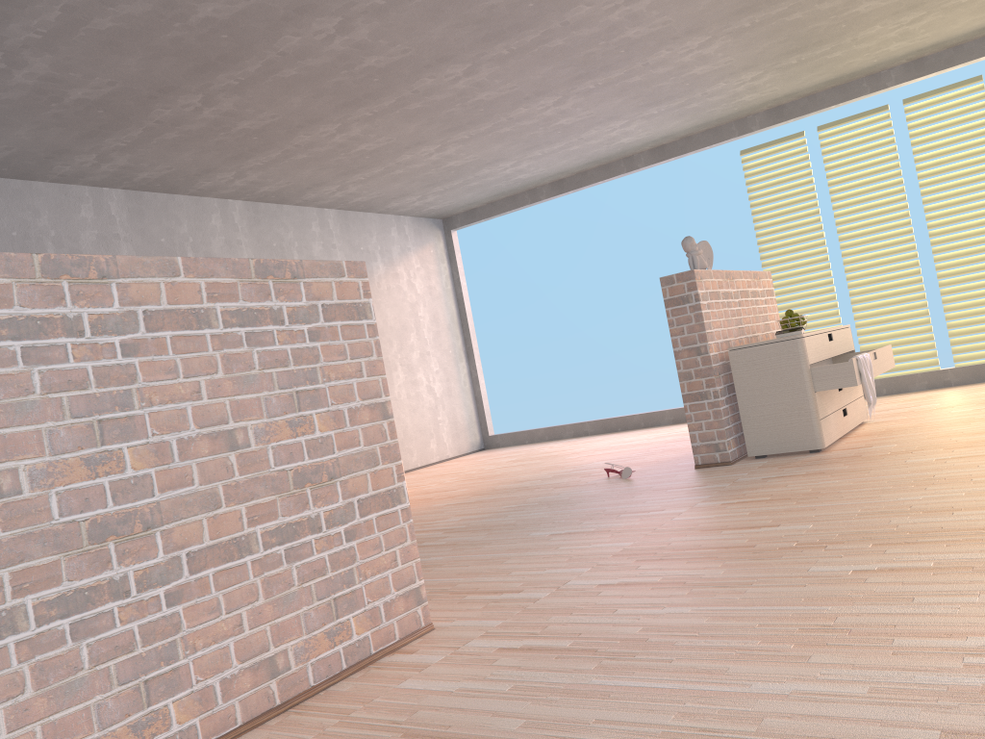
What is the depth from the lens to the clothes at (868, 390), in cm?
445.7
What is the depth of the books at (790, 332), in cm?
482.8
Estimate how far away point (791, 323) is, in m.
5.080
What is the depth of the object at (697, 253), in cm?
486.9
